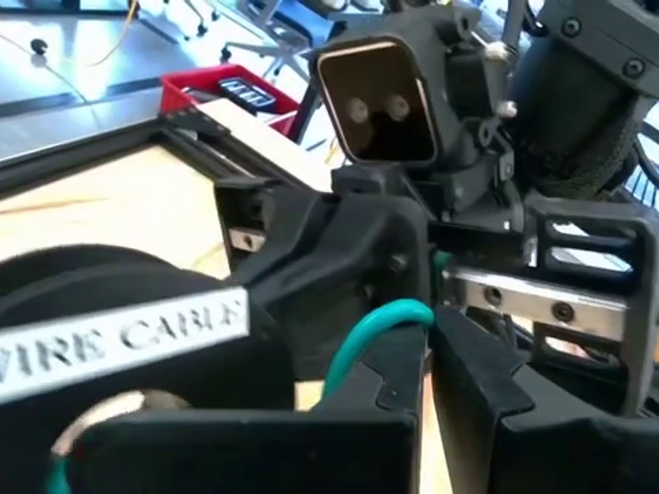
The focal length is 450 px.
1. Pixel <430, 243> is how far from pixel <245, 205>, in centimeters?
Approximately 9.1 centimeters.
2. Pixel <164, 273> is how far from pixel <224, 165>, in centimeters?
Approximately 46.4 centimeters.
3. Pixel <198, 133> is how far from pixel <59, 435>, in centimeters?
Approximately 51.4 centimeters.
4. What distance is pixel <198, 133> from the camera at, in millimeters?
Approximately 541 millimeters.
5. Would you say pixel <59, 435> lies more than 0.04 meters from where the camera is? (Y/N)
Y.
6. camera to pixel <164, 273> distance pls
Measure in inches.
Approximately 3.2 inches.
